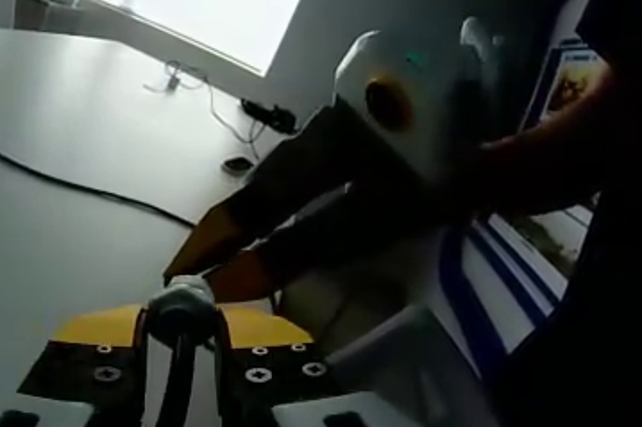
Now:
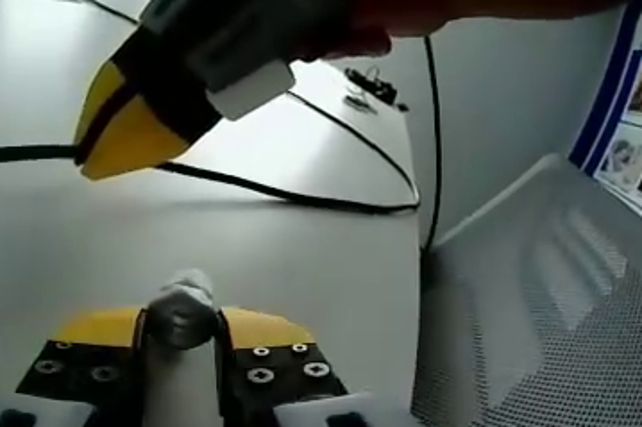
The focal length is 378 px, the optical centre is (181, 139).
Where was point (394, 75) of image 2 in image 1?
[295, 95]
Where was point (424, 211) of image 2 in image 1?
hidden
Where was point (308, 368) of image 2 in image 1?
on the gripper
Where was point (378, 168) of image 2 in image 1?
hidden
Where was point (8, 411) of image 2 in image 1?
on the gripper
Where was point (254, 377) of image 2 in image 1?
on the gripper
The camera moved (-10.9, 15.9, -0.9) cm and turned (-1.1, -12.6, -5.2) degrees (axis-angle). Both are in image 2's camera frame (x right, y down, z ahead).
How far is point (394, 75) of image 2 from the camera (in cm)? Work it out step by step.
Same point in image 1: (295, 95)
Lens distortion: too large to triangulate
Estimated depth ≈ 200.0 cm
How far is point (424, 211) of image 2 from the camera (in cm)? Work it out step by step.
Same point in image 1: hidden, so can't triangulate
Estimated depth ≈ 203.6 cm
